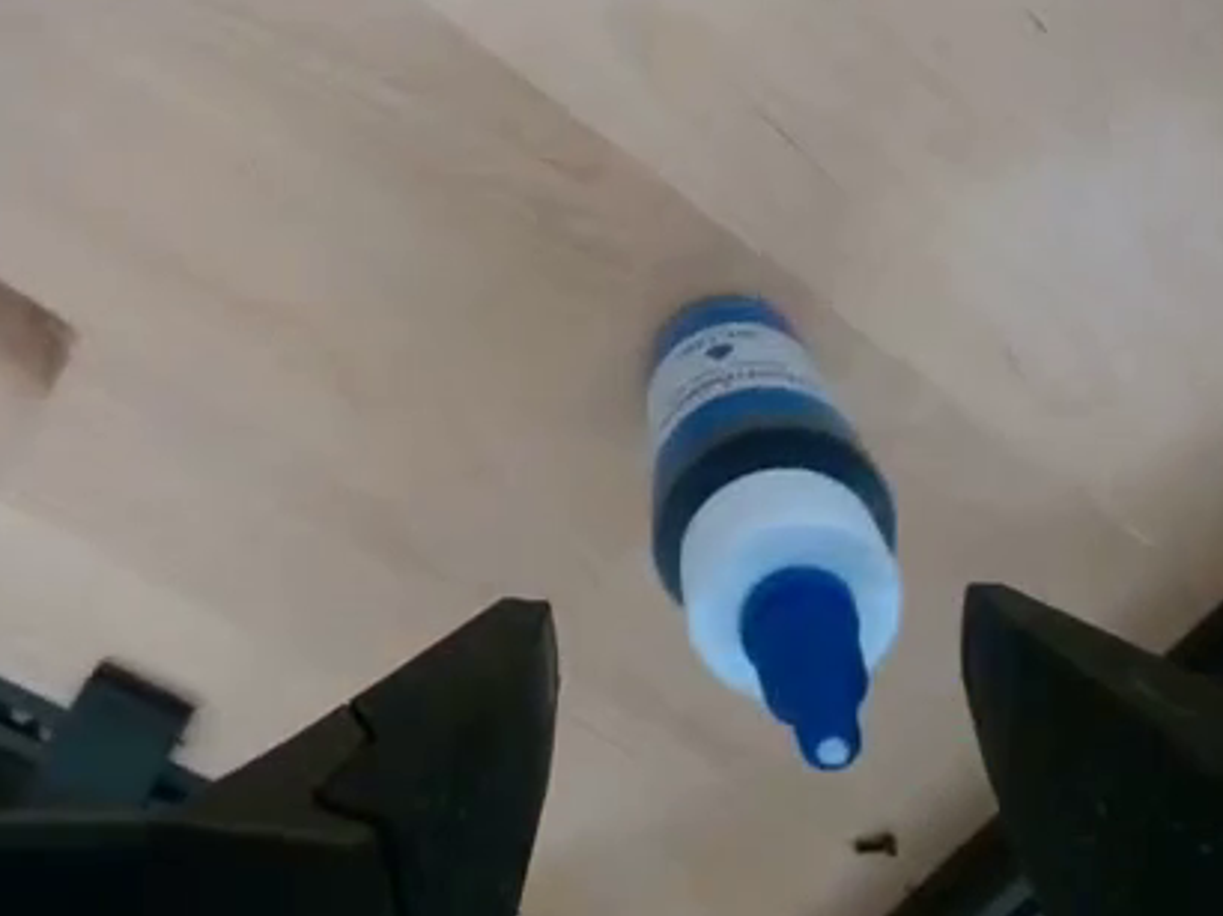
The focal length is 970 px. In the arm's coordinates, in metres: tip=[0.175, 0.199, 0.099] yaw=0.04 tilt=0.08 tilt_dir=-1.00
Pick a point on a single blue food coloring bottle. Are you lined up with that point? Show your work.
Single blue food coloring bottle: at (762, 511)
Spot straight below the gripper: (755, 581)
Gap right in the picture ≈ 0.002 m
Gap up in the picture ≈ 0.004 m
Picture right, in the arm's axes = (cos(yaw), sin(yaw)) = (cos(0.04), sin(0.04)) = (0.999, 0.040)
Picture up, in the arm's axes = (-sin(yaw), cos(yaw)) = (-0.040, 0.999)
Move = gap right × picture right + gap up × picture up = 0.002 × (0.999, 0.040) + 0.004 × (-0.040, 0.999) = (0.002, 0.004) m
New position = tip + move = (0.175, 0.199) + (0.002, 0.004) = (0.177, 0.203) m
Length of the move = √(0.002² + 0.004²) = 0.004 m
Lined up (within 0.02 m)? 0.004 < 0.02, so yes
